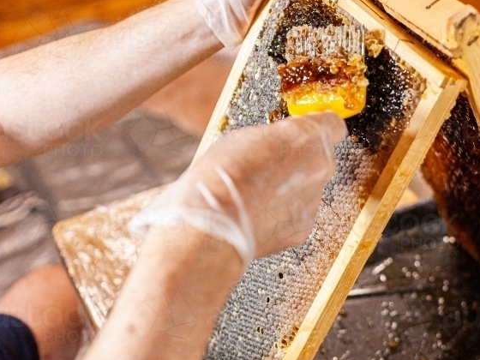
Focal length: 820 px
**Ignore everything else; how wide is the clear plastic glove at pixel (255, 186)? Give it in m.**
0.092

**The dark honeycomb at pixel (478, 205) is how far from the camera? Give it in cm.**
73.4

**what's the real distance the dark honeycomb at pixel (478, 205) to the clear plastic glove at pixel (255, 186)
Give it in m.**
0.235

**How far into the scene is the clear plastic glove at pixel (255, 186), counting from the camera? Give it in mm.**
589

